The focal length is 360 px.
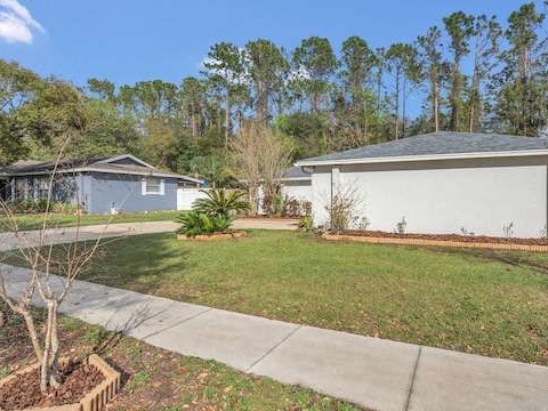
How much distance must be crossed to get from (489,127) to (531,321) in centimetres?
2909

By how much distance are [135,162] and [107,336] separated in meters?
24.2

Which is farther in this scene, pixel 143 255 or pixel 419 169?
pixel 419 169

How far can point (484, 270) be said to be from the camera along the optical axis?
639 centimetres

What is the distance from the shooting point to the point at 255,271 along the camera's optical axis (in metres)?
6.55

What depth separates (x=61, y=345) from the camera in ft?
11.6

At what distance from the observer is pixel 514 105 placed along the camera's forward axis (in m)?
25.2

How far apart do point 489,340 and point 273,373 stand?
88.1 inches

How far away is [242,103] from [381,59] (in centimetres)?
1479

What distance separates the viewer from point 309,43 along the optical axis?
3516cm

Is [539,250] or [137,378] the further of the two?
[539,250]

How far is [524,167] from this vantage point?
947cm

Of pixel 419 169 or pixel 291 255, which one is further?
pixel 419 169

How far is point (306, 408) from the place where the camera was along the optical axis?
98.4 inches

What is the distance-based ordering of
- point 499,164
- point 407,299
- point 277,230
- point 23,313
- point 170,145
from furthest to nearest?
1. point 170,145
2. point 277,230
3. point 499,164
4. point 407,299
5. point 23,313

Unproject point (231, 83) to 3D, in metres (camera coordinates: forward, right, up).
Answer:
(38.56, -4.58, 13.05)

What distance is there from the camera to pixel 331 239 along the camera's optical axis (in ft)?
34.0

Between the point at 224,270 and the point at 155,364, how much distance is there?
355 cm

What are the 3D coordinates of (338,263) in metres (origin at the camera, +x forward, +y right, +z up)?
(7.15, 1.29, -1.15)

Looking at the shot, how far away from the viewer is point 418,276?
5.97 meters

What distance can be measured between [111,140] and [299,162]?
2582 cm

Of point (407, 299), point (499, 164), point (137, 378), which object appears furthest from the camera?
point (499, 164)

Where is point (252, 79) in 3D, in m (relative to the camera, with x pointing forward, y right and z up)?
(37.30, -2.18, 13.11)
